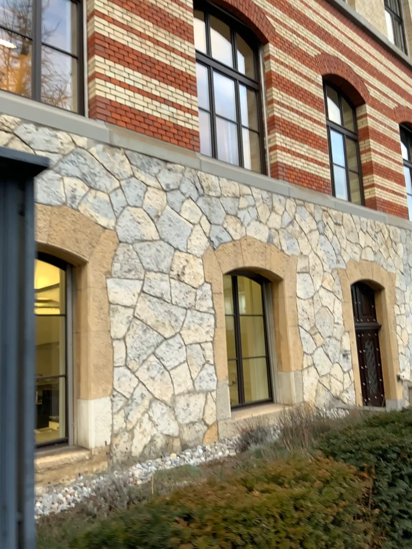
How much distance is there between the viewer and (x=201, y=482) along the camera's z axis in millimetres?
1791

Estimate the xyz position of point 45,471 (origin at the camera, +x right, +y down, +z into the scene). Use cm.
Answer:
(-147, 187, 419)

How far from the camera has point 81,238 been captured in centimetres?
466

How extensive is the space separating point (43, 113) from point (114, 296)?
1.98m

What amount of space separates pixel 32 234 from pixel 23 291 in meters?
0.18

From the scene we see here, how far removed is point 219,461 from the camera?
9.30ft

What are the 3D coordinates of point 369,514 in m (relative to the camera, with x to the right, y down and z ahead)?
(0.71, 1.07, 1.98)

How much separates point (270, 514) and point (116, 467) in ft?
10.8

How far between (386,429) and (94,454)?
3.02m

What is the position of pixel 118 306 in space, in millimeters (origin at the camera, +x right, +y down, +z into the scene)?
(-918, 402, 4816)

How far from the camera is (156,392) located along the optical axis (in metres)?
4.96

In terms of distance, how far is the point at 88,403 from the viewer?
4594mm

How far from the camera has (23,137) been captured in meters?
4.36

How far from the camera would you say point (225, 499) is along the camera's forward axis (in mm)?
1584

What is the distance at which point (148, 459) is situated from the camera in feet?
15.1

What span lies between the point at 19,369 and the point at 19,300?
197 mm

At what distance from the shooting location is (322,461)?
6.76ft
